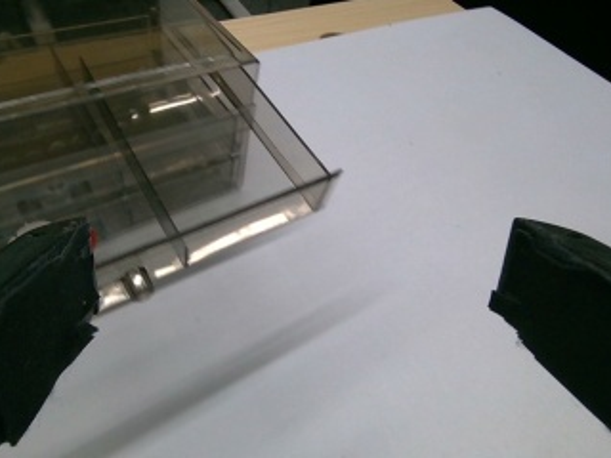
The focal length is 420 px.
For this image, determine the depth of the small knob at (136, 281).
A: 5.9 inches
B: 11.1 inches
A: 5.9 inches
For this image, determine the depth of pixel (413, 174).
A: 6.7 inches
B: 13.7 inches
B: 13.7 inches
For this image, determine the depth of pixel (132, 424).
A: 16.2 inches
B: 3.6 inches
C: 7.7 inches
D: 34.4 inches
C: 7.7 inches
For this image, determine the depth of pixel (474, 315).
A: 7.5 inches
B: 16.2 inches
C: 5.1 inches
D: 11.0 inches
D: 11.0 inches
